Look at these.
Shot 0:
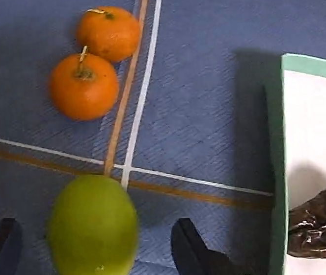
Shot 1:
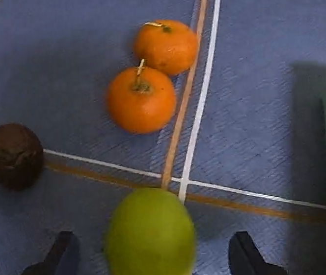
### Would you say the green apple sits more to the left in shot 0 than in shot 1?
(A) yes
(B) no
A

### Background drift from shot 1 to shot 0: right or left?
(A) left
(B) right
A

